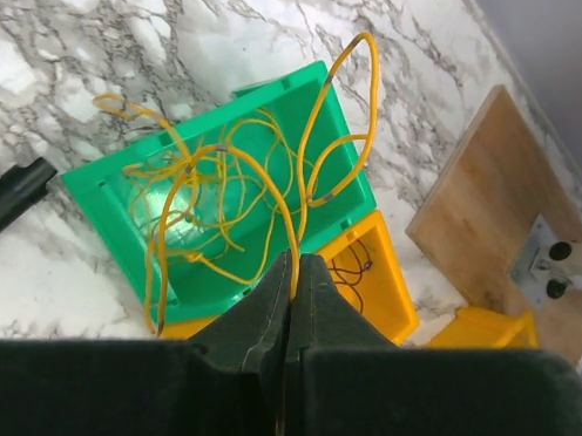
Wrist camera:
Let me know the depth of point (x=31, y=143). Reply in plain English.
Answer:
The camera is 307 mm from point (x=31, y=143).
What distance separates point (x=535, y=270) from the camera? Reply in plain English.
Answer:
Maybe 581 mm.
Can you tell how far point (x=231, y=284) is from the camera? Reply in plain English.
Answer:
Point (x=231, y=284) sits about 324 mm away.
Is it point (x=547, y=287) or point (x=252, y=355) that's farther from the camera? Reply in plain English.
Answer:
Looks like point (x=547, y=287).
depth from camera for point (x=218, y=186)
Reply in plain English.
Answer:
361 mm, roughly.
